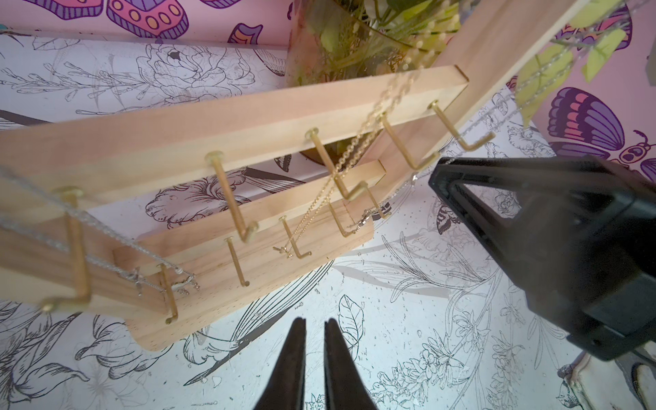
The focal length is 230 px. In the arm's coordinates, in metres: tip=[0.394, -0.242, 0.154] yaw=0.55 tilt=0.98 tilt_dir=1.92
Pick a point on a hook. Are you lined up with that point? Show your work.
Hook: pixel (215, 155)
Going straight down, the gripper lands at: (274, 331)
Gap right in the image ≈ -0.046 m
Gap up in the image ≈ 0.051 m
Image right, in the arm's axes = (cos(yaw), sin(yaw)) = (cos(0.55), sin(0.55)) = (0.853, 0.523)
Image up, in the arm's axes = (-sin(yaw), cos(yaw)) = (-0.523, 0.853)
Move = gap right * image right + gap up * image up = -0.046 * (0.853, 0.523) + 0.051 * (-0.523, 0.853) = (-0.066, 0.019) m
Goal = tip + move = (0.394, -0.242) + (-0.066, 0.019) = (0.328, -0.223) m
Length of the move = sqrt((-0.066)^2 + 0.019^2) = 0.069 m
Lined up (within 0.02 m)? 0.069 >= 0.02, so no
